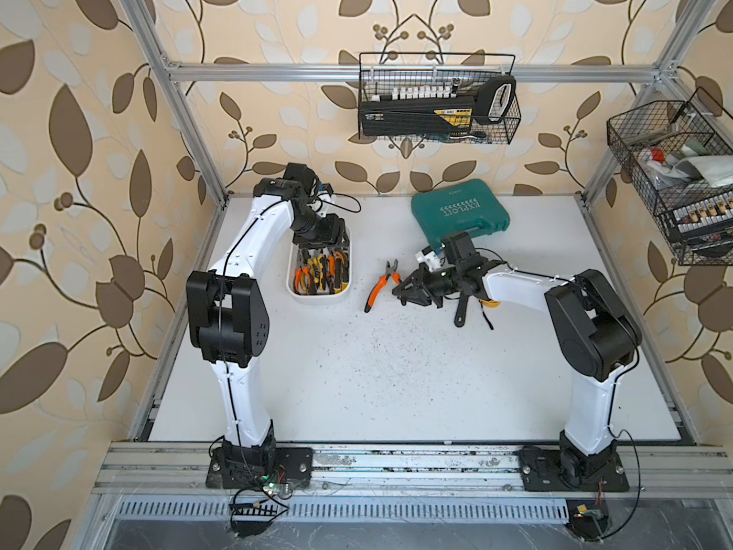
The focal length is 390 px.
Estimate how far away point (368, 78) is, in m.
0.934
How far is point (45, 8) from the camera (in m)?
0.632
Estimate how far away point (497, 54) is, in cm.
91.2
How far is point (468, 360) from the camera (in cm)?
90.0
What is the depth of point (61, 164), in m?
0.663
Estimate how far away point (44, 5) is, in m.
0.631
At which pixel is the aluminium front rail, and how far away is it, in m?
(125, 469), 0.766 m
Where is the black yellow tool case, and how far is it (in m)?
(380, 117), 0.847 m
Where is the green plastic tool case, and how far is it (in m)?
(468, 208), 1.133 m
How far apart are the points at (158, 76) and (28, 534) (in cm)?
90.9
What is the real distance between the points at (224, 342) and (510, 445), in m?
0.607
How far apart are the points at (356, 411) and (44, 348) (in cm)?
57.4
